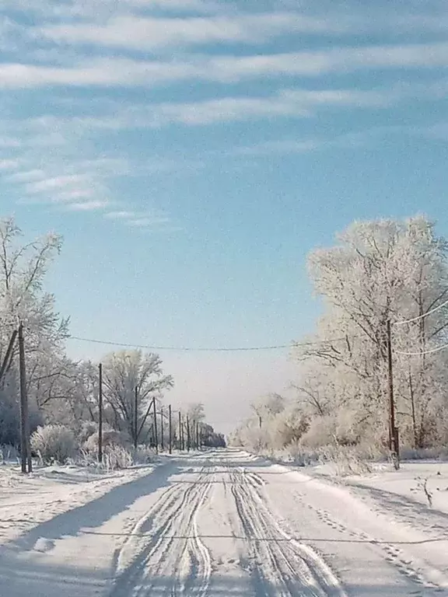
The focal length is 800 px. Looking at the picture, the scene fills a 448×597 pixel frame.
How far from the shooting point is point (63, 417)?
66312mm

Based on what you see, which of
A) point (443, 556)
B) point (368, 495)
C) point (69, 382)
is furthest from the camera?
point (69, 382)

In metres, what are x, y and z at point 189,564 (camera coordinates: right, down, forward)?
(-0.42, 3.20, 9.63)

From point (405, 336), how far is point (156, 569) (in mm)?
33770

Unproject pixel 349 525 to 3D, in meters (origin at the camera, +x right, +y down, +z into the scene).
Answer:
(2.12, 3.84, 13.54)

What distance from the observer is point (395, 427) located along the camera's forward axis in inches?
1519

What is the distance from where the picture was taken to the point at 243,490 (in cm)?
2272

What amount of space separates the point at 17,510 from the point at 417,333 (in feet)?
94.8

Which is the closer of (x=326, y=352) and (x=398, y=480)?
(x=398, y=480)

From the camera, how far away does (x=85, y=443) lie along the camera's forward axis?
207 ft

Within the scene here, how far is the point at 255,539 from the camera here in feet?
38.9

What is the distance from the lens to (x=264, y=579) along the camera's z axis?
28.5 feet

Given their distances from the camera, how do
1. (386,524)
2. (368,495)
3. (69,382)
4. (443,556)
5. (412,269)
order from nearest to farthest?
(443,556) → (386,524) → (368,495) → (412,269) → (69,382)

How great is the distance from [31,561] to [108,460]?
33.8 metres

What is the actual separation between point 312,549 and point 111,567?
9.25ft

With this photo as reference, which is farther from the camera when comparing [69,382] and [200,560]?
[69,382]

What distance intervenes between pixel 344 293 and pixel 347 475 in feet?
51.5

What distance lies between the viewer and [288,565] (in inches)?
375

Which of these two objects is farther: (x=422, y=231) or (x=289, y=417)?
(x=289, y=417)

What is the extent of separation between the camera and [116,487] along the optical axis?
23.4 m

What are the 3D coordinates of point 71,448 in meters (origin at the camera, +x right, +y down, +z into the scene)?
(-8.34, 8.25, 44.00)

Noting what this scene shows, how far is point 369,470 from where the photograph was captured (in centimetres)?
2897

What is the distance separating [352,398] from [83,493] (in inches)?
955
